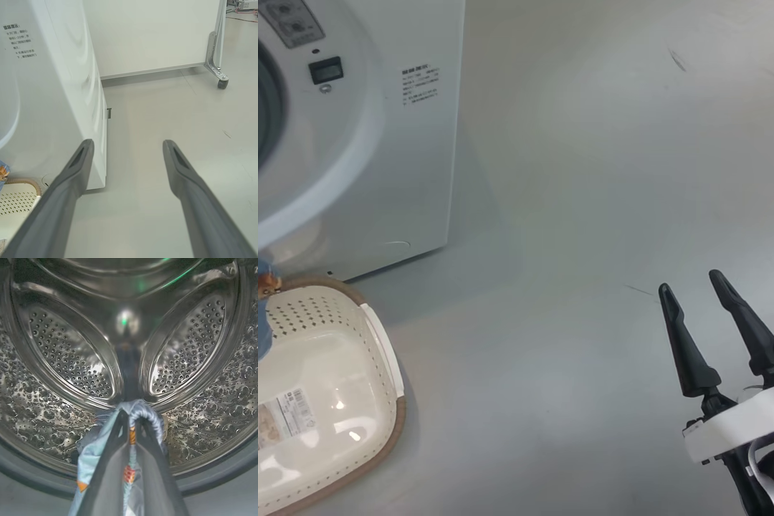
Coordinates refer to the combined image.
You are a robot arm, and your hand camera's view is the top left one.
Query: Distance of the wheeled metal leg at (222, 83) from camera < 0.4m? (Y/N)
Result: N
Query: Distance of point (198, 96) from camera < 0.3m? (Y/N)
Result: N
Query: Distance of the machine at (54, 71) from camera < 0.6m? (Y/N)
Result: Y
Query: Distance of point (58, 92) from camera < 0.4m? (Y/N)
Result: Y
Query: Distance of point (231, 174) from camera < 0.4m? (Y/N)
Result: N
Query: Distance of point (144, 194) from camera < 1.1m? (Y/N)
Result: Y
